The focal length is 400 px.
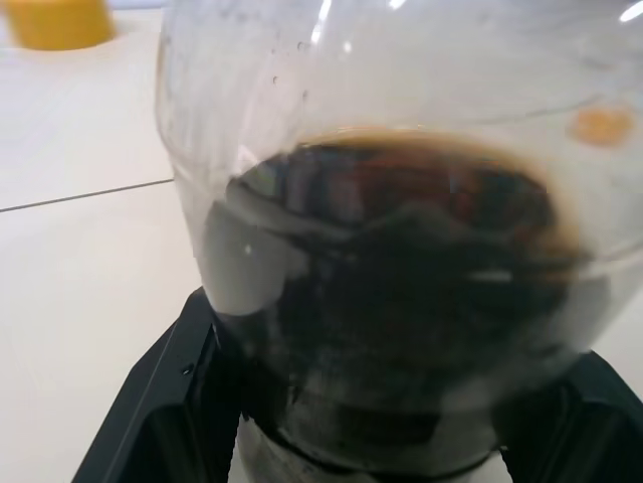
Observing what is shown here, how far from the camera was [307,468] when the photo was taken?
0.232 feet

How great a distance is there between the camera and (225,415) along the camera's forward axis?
0.07m

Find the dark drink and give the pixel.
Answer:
[403,303]

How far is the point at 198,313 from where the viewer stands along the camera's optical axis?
0.07 meters

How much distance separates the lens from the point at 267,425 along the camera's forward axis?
0.07m

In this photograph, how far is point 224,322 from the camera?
7.1 cm

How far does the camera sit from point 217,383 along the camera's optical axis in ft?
0.22

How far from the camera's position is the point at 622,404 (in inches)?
2.48

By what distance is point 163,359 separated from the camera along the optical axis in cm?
6.6

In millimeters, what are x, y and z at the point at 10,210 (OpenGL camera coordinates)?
(-145, 15, -182)
